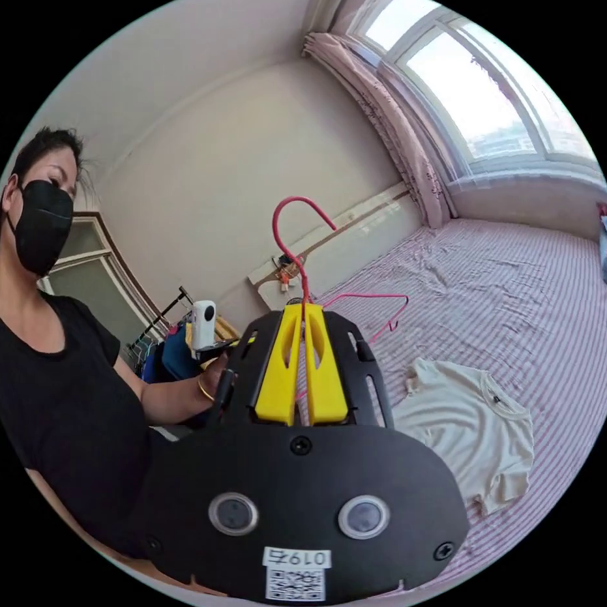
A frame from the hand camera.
- pixel x=315, y=222 depth (from camera) (meters): 1.62
- pixel x=435, y=317 distance to camera (meters): 0.81
- viewer distance to pixel x=175, y=210 (meters): 1.36
- range to pixel x=178, y=242 (meters): 1.47
- Euclidean pixel x=175, y=210–pixel x=155, y=253 (meters): 0.48
- distance camera to pixel x=325, y=175 (meters): 1.49
- point-to-point distance pixel x=325, y=175–pixel x=315, y=222 (meters): 0.49
